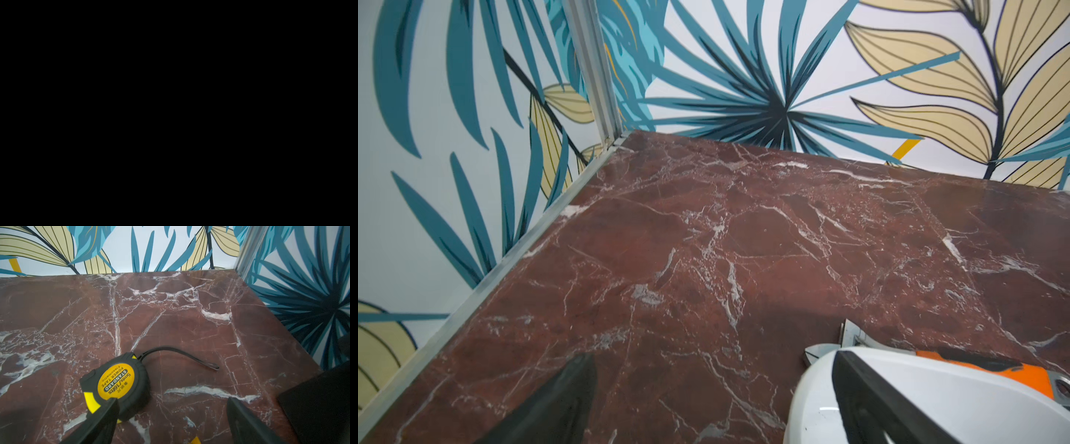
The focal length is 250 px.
To point right at the storage box near (955, 388), I need to shift 5.4 inches right and 2.1 inches down.
Counting only the direction the gripper points, the storage box near (955, 388) is ahead of the jaw tips by 0.9 inches.
